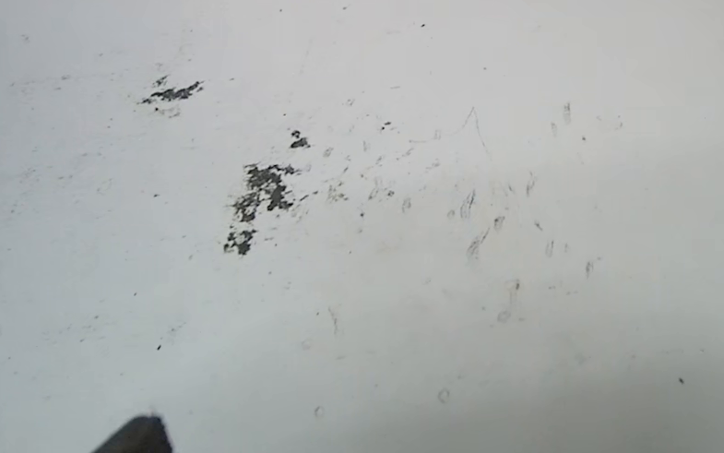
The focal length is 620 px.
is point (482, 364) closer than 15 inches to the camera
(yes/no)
Yes
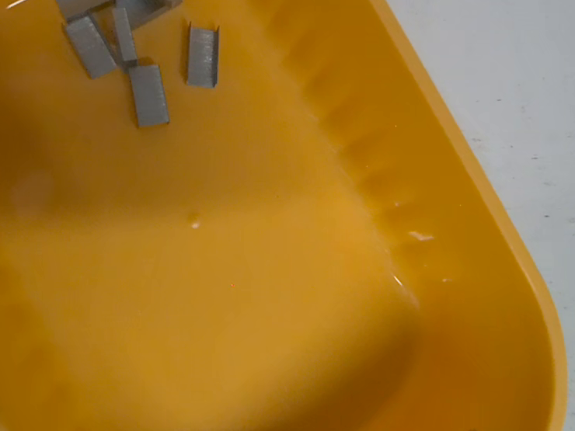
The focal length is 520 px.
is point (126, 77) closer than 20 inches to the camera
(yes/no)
Yes
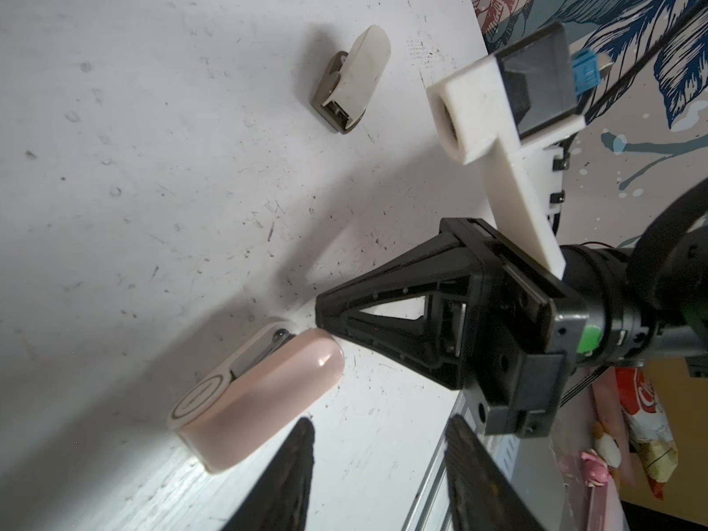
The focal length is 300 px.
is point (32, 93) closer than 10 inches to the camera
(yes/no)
Yes
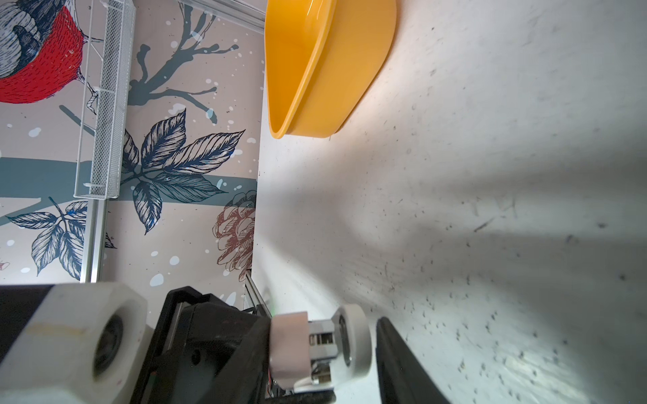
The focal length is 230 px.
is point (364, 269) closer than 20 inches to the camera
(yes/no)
Yes
